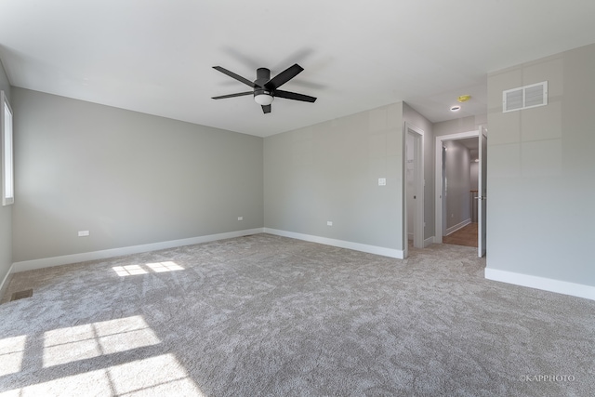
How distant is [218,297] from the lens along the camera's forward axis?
2564 mm

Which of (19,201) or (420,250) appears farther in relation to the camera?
(420,250)

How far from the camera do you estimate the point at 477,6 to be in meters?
1.97

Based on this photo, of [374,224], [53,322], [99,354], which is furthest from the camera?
[374,224]

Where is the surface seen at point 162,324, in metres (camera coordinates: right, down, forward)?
(-1.11, 1.03, 2.04)

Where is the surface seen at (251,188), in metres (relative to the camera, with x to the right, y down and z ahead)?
(-1.16, -0.26, 6.23)

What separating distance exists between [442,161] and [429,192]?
84cm

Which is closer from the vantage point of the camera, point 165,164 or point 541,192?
point 541,192

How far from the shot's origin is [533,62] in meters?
2.76

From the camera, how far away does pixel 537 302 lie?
7.91 feet

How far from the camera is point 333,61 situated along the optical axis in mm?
2768

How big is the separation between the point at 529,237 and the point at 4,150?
606 cm

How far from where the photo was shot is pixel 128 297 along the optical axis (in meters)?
2.55

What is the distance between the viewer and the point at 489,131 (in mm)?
3055

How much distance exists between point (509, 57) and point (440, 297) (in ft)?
8.80

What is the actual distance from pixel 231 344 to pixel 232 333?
0.14 meters

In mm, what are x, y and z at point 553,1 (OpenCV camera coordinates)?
(1969, -1515, 1906)

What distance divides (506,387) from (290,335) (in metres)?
1.31

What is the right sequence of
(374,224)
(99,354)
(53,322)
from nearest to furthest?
(99,354) → (53,322) → (374,224)

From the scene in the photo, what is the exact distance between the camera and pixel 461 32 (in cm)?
228

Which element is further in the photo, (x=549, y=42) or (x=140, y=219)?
(x=140, y=219)

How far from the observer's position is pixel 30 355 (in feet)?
5.38

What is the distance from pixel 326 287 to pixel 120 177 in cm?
391
